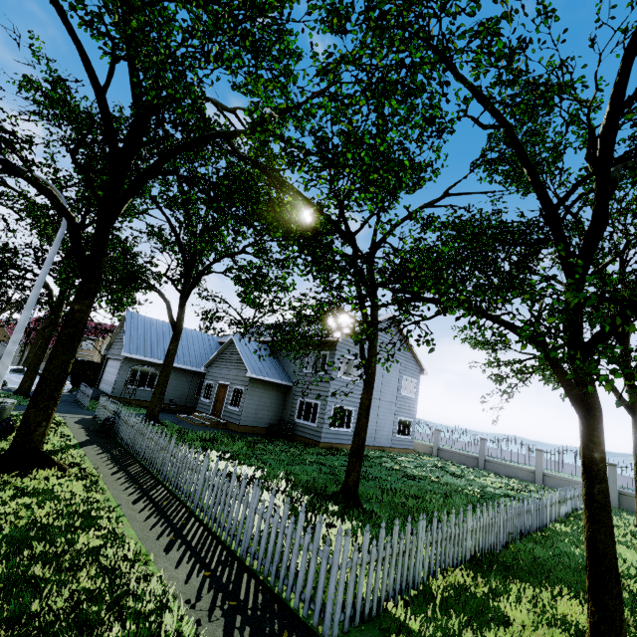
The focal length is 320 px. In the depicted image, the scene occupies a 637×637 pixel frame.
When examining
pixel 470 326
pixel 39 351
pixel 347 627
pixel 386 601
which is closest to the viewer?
pixel 470 326

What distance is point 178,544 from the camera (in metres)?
5.25

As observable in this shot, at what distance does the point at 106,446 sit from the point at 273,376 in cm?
1042

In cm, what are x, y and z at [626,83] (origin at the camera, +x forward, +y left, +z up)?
(452, -437, 334)

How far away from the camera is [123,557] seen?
15.2 ft

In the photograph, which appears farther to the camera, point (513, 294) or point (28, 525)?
point (28, 525)

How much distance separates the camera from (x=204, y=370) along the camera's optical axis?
23734mm

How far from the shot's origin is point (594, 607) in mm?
4441

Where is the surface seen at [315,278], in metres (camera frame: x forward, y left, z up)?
(7.89, 0.09, 1.00)

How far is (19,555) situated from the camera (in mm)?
4082

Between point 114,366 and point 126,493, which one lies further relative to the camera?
point 114,366

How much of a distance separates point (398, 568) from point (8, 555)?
17.8ft

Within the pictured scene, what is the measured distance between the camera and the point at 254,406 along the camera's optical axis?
1928 centimetres

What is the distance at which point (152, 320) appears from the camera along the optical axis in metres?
25.8

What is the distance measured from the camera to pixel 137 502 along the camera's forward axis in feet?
21.6

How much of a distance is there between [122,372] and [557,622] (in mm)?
24021

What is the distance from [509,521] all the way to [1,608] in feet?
32.3

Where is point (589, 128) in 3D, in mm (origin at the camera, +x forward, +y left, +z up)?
(6121, -5212, 3644)

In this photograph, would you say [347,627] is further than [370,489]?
No

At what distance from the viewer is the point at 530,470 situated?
20.0 m

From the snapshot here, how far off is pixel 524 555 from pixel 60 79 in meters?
19.1

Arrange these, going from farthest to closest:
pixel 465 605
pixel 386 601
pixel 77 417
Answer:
pixel 77 417 → pixel 465 605 → pixel 386 601

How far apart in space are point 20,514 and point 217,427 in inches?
555
